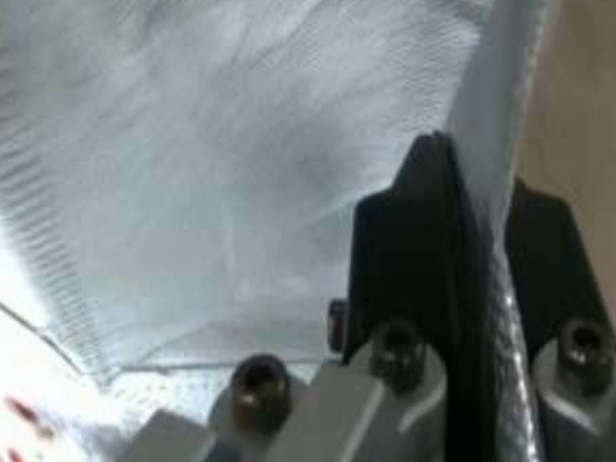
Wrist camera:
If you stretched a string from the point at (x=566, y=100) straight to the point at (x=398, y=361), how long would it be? 0.391 m
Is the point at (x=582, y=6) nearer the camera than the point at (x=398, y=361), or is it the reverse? The point at (x=398, y=361)
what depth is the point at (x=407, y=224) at 0.119 m
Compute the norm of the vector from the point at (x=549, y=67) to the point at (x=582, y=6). 0.059 m
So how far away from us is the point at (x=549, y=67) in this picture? 0.450 m
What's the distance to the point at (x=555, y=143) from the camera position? 0.427 m
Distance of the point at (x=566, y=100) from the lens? 0.442 m
